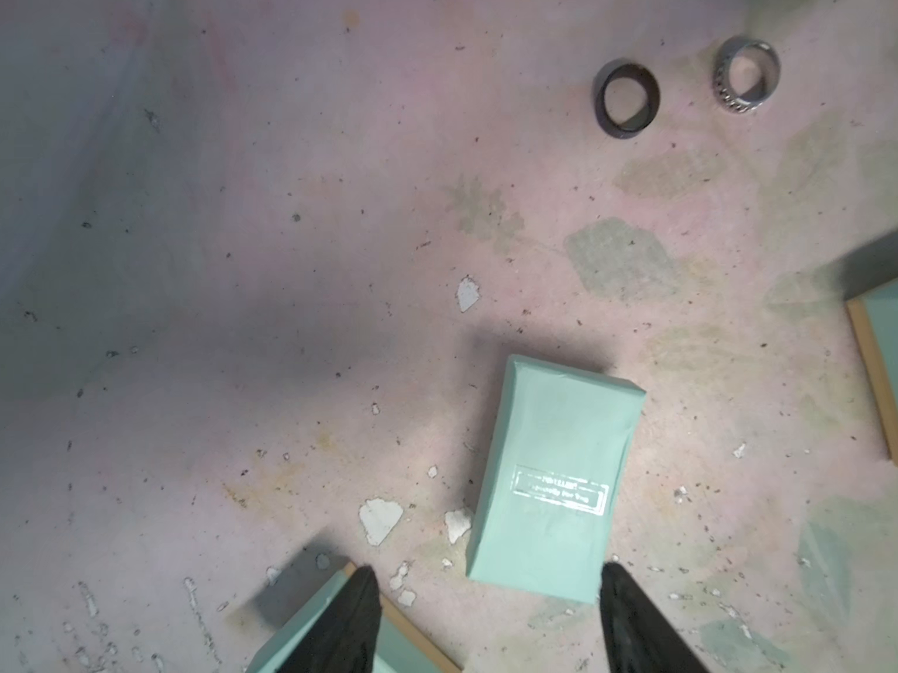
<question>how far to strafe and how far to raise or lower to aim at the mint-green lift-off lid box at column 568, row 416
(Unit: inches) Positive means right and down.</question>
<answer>[1.1, -0.2]</answer>
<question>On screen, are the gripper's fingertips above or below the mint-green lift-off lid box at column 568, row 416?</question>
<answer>below</answer>
